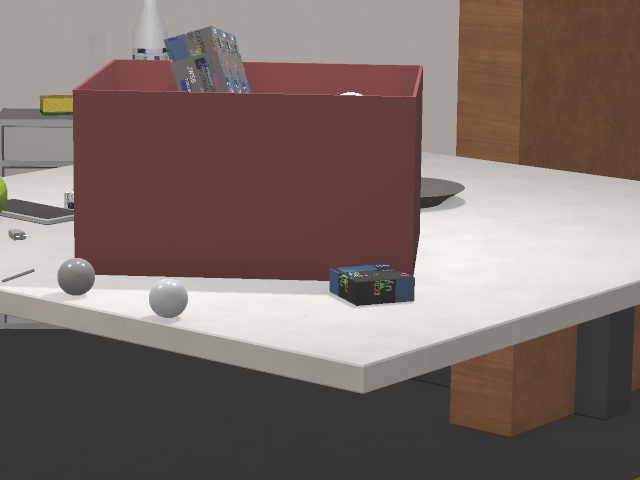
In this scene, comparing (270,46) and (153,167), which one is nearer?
(153,167)

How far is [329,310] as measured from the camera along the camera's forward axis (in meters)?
2.53

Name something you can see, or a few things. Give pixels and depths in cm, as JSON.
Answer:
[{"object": "ball", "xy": [168, 298], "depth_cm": 246.6}, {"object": "box", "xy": [372, 284], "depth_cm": 255.9}]

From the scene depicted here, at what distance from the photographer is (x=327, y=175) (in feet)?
8.72

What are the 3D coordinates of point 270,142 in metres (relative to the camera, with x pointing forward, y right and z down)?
(2.655, -0.058, -0.113)

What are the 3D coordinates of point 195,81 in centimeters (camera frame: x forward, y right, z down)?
(271.2, -14.8, -18.8)

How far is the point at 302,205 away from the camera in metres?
2.67

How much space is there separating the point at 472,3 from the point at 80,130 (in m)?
1.55

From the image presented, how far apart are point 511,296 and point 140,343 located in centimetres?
43.5

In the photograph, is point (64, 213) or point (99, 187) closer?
point (99, 187)

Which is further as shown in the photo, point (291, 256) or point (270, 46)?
point (270, 46)

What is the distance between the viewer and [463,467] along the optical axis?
3998 millimetres

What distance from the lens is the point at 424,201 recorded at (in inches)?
123.00

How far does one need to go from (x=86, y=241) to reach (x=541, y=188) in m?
0.86

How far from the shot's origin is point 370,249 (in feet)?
8.77

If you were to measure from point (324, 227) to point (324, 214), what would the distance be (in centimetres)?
1.5

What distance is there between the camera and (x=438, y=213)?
122.42 inches

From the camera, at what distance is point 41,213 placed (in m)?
3.03
